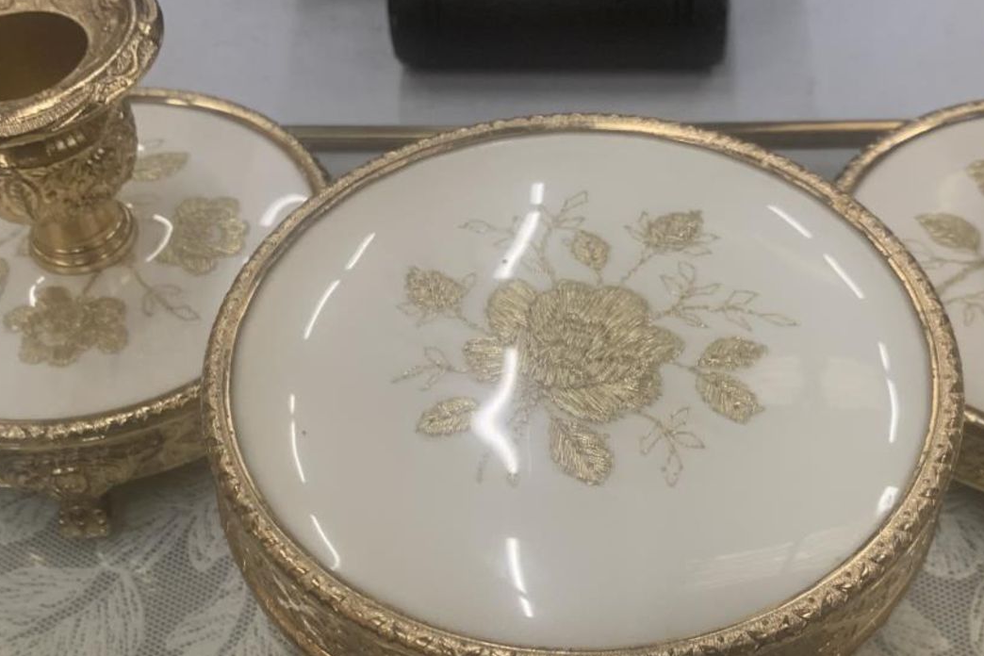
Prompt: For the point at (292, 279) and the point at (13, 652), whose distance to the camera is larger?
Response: The point at (13, 652)

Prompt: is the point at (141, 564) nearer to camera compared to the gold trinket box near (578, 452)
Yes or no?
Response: No

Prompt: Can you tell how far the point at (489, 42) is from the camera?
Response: 35 cm

